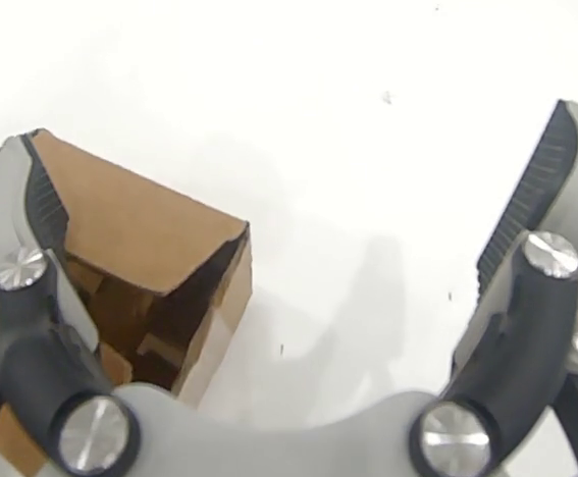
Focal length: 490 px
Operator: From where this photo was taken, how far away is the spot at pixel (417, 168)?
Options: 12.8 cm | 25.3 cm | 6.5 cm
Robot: 25.3 cm
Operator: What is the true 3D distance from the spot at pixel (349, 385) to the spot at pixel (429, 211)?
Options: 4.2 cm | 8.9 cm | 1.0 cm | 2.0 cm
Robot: 8.9 cm
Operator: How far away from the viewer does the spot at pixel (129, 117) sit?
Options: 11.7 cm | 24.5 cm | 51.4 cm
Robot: 24.5 cm
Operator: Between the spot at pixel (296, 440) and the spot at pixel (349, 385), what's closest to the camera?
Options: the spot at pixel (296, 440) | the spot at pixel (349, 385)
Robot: the spot at pixel (296, 440)
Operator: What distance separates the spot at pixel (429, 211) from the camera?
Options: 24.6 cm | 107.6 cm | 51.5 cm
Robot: 24.6 cm
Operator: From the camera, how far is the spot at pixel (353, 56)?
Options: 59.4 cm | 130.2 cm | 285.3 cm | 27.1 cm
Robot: 27.1 cm
